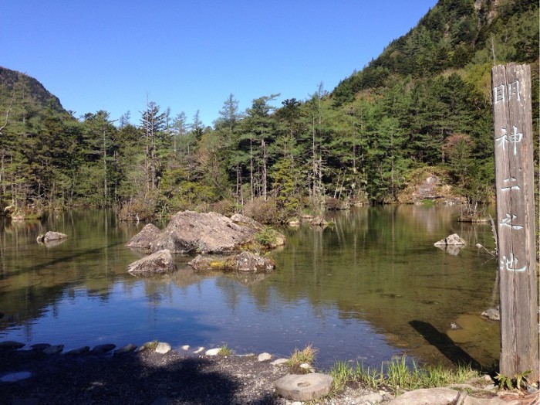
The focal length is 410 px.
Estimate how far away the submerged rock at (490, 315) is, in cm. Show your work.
Edge pixels: (480, 314), (499, 314)
Actual span ≈ 36.2 cm
Apparent span = 499 - 480 = 19 px
Distance = focal length * actual span / apparent span = 410 * 36.2 / 19 = 781.2 cm
